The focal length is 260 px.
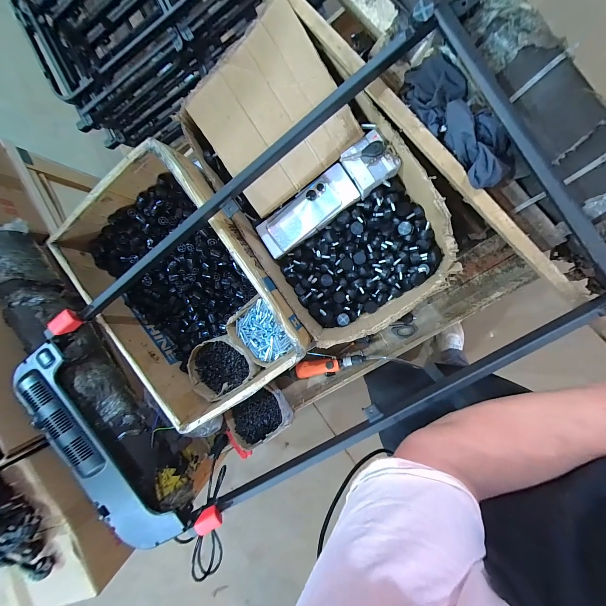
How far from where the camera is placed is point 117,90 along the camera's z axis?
1.133 m

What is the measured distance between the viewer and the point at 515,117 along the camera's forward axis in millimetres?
353

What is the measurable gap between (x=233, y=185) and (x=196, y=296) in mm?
310

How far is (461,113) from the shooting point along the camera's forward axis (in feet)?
1.275

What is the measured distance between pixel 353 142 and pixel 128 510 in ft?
2.882

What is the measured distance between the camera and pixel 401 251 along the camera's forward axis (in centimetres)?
54.3

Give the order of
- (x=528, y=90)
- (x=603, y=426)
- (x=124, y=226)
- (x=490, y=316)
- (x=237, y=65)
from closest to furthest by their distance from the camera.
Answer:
(x=603, y=426), (x=528, y=90), (x=237, y=65), (x=124, y=226), (x=490, y=316)

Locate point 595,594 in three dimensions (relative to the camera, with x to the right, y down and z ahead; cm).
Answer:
(17.9, 17.9, 15.9)

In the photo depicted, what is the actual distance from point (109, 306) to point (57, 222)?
1.720 ft

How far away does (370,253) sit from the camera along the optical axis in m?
0.566

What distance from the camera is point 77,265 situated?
0.570 m

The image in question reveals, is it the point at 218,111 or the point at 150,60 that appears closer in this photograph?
the point at 218,111

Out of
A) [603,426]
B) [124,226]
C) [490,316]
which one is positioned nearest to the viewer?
[603,426]

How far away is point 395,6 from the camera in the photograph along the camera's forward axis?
0.426 m

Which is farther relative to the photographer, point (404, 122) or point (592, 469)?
point (404, 122)

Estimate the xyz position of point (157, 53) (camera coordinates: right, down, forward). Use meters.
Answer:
(-0.673, -1.152, 1.199)

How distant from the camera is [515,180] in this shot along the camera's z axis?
41.6 centimetres

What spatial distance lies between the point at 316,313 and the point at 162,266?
381 mm

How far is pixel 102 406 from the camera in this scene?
2.000 feet

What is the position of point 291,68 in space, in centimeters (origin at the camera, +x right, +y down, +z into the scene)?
(-2.1, -41.8, 46.3)

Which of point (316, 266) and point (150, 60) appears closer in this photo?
point (316, 266)

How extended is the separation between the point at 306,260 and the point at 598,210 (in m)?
0.469

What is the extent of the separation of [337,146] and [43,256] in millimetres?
749
